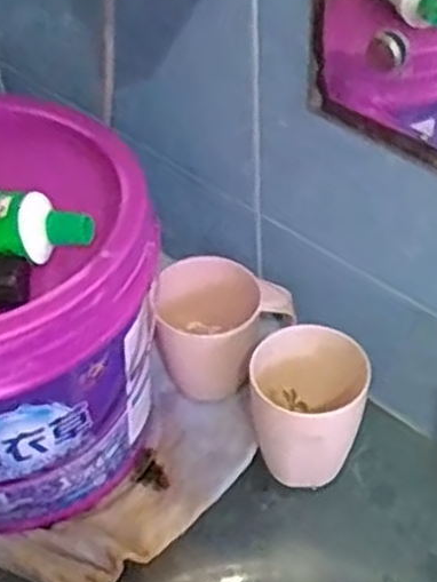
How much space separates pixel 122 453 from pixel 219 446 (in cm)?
7.4

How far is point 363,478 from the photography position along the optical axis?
583mm

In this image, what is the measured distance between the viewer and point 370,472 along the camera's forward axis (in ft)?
1.932

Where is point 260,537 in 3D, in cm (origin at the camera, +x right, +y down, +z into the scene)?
(2.9, 17.6, 56.4)

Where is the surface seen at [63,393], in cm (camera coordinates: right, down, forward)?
(-8.9, 6.0, 47.5)

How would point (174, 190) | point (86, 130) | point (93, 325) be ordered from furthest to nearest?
point (174, 190)
point (86, 130)
point (93, 325)

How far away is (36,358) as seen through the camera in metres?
0.436

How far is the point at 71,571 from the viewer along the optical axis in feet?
1.754

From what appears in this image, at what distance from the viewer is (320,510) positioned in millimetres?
570

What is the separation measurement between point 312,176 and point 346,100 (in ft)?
0.283

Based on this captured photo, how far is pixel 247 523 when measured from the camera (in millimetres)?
568

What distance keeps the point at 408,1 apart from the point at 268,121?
0.171 m

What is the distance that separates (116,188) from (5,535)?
0.810ft

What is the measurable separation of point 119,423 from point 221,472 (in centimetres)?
8.9

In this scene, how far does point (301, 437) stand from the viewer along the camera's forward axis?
50.7cm

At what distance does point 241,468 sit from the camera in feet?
1.914

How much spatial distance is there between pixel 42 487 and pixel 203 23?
0.320 meters

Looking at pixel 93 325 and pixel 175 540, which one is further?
pixel 175 540

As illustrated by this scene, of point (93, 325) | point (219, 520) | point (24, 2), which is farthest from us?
point (24, 2)

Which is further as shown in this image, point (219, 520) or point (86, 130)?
point (219, 520)

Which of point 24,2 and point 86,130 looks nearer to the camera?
point 86,130

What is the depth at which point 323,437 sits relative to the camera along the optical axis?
1.688 ft

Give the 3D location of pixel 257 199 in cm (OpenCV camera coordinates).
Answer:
(3.0, -6.7, 62.0)
